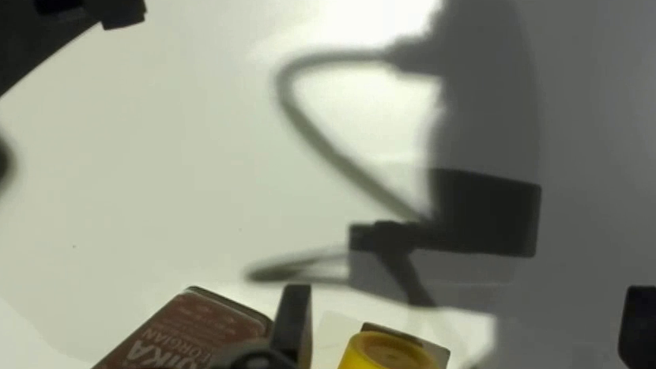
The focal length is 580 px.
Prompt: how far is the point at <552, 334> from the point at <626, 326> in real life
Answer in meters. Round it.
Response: distance from the point at <626, 326> to the point at <552, 334> is roughly 0.08 meters

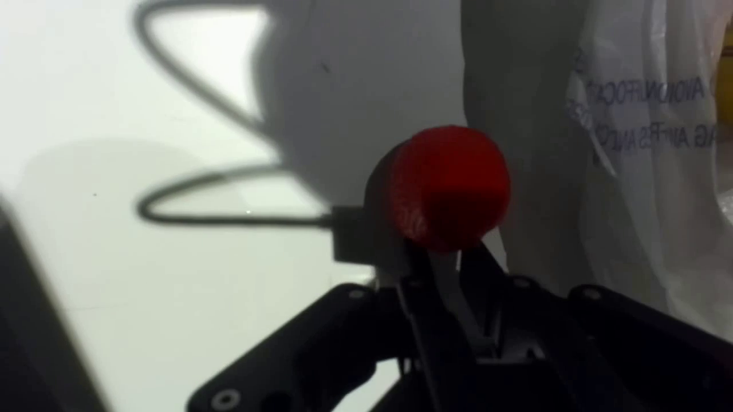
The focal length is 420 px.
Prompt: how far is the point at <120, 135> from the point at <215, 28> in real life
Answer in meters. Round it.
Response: distance from the point at <215, 28> to the point at <120, 135> is roughly 0.06 meters

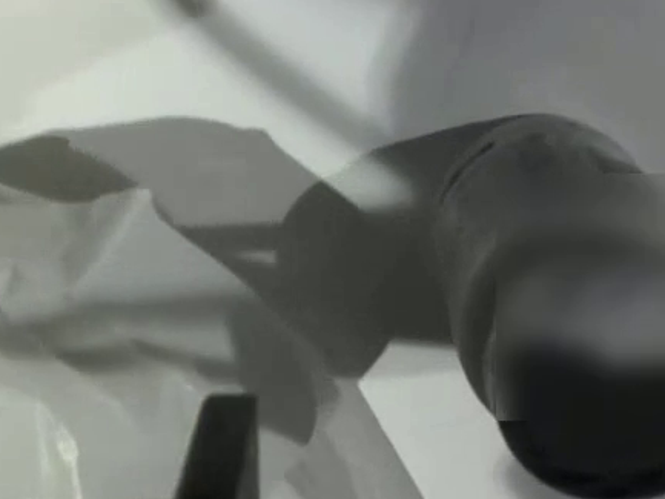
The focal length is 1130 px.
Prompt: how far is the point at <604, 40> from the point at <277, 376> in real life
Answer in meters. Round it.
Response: distance from the point at <277, 376> to the point at <604, 40> is roughly 0.10 meters

